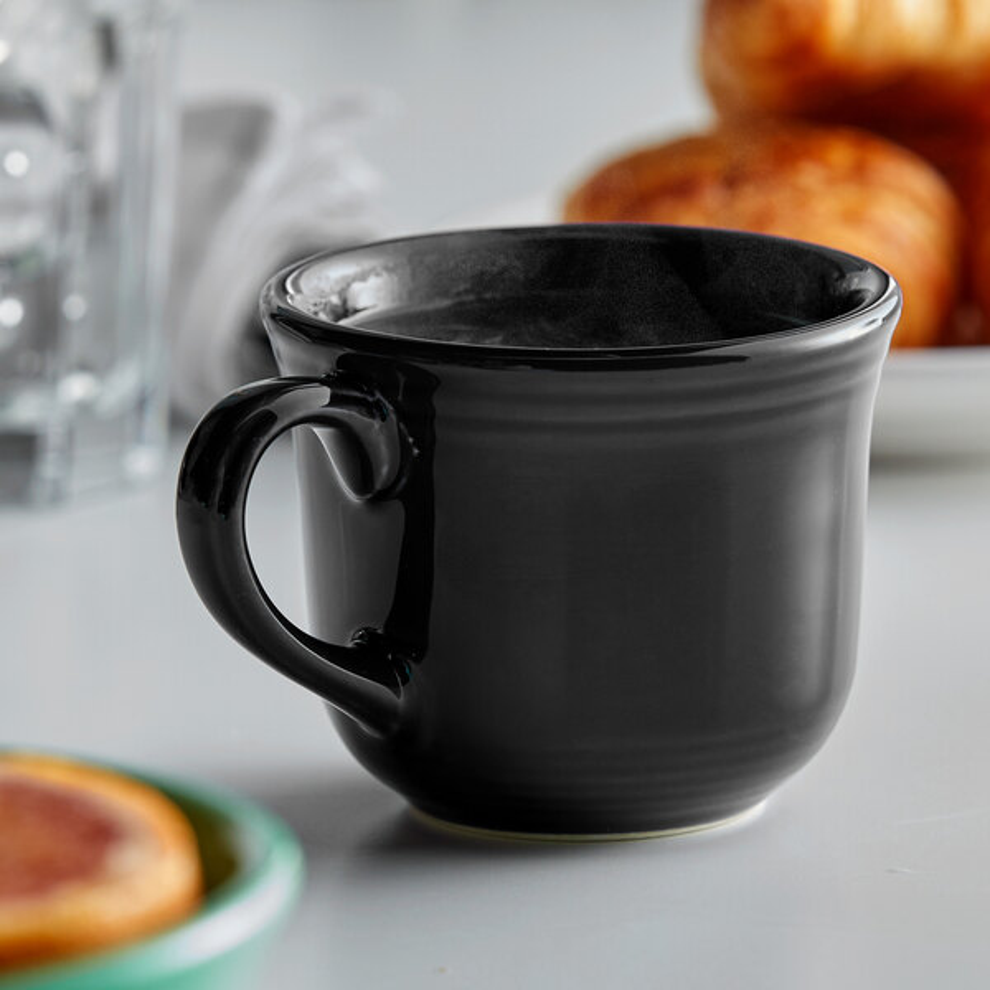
depth of the white napkin @ x=256, y=226 relative to the black coffee @ x=558, y=322, how much more
In centimeters, please.
Answer: 25.3 cm.
dist the white napkin @ x=256, y=226 to the golden baked pastry @ x=797, y=202 (centimeters)?
Answer: 13.5 cm.
Compute the norm of the vector from the black coffee @ x=558, y=322 to the mug rim @ x=583, y=357. In centimeters, please.
Answer: 6.9 cm.
How far into the scene is the black ceramic mug, counting from the camera (centimeters)?
Answer: 41.4 cm.
Find the depth of the golden baked pastry @ x=797, y=202. In centimeters, please.
Answer: 68.0 cm.
For the surface at x=215, y=309 and the mug rim @ x=583, y=357, which is farther from the camera?
Answer: The surface at x=215, y=309.
Is it the surface at x=25, y=787 or the surface at x=101, y=622 that's closer to the camera?
Answer: The surface at x=25, y=787.
